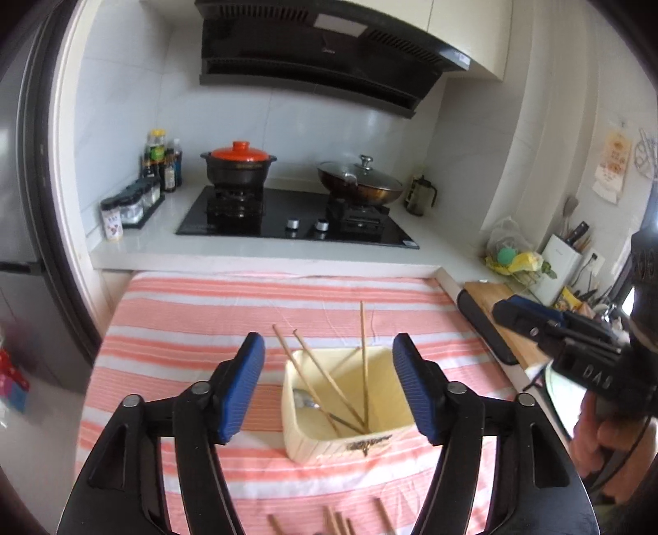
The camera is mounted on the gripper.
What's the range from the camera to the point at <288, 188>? 107.4 centimetres
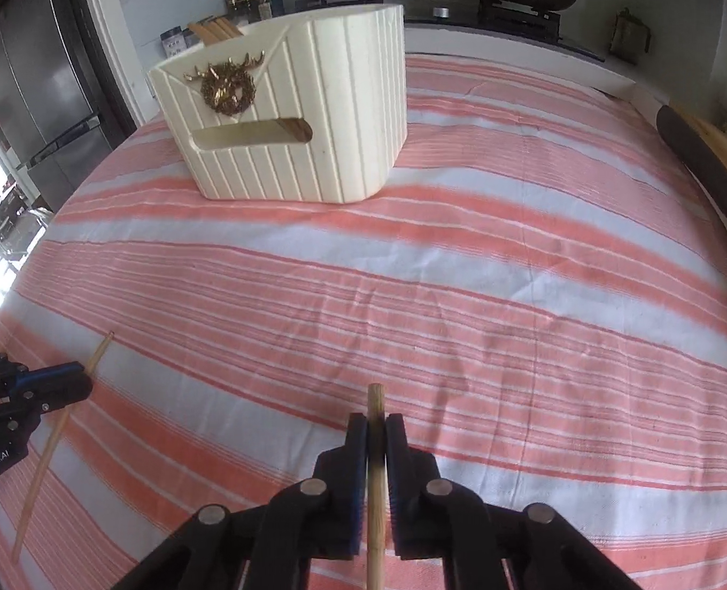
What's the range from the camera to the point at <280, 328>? 16.4 centimetres
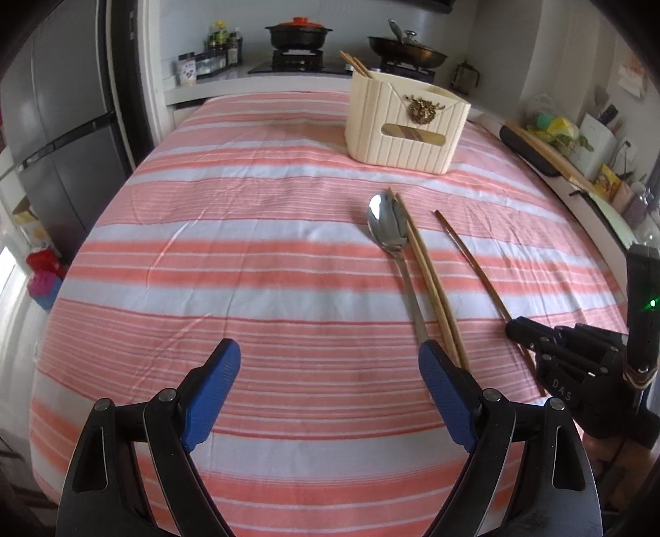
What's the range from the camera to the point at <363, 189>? 29.0 centimetres
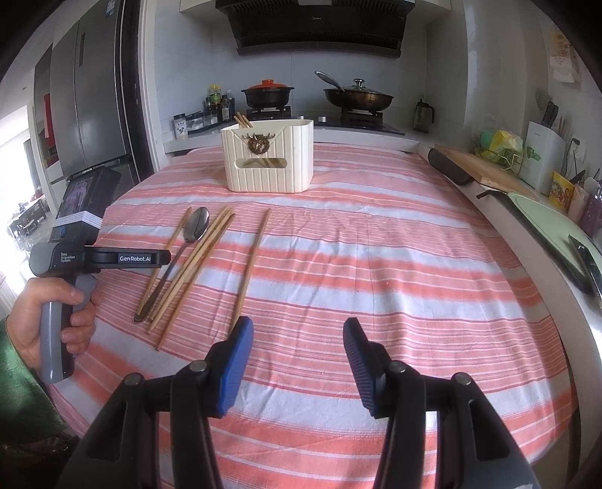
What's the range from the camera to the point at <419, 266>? 25.1 centimetres
